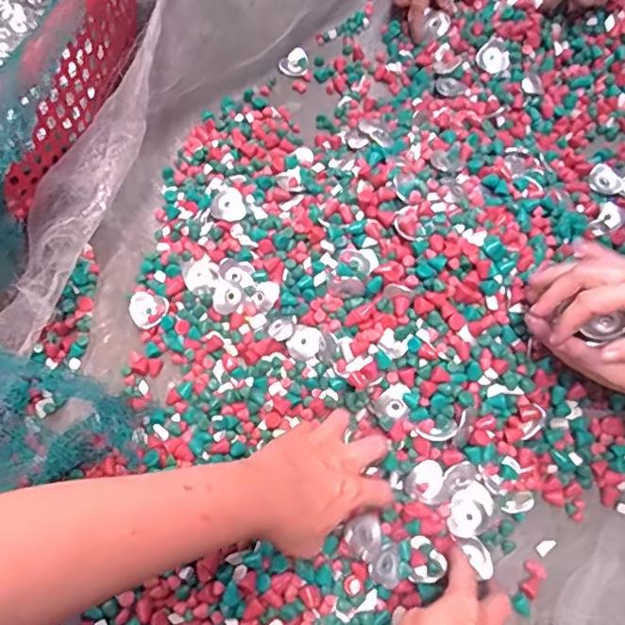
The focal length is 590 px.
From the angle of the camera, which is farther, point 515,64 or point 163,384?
point 515,64

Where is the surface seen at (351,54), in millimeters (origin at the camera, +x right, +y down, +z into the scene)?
(47, -308, 704)

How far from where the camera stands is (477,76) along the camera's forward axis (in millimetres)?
673

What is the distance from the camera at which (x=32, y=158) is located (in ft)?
1.870

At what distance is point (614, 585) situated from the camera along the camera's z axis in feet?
1.606

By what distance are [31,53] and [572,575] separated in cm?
61.7

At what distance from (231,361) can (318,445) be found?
14.9cm

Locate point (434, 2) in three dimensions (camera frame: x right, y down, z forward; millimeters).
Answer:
(144, -366, 698)

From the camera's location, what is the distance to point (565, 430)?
20.90 inches

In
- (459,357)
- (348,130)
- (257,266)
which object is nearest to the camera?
(459,357)

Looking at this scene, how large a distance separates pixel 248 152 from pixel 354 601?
0.448 meters

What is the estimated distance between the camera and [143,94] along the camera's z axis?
54.5 centimetres

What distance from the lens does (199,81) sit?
63.4 cm

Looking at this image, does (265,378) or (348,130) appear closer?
(265,378)

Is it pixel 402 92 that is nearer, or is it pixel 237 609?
pixel 237 609

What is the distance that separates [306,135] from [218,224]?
0.159 m

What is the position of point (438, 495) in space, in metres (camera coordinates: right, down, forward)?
(0.108, 0.156, 0.504)

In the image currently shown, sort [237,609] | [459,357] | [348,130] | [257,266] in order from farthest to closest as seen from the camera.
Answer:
[348,130], [257,266], [459,357], [237,609]

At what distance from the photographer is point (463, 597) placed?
16.62 inches

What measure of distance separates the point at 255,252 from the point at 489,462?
294 mm

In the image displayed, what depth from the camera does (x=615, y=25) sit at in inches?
26.73

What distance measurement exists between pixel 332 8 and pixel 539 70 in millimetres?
260

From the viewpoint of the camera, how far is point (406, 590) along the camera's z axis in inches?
18.95
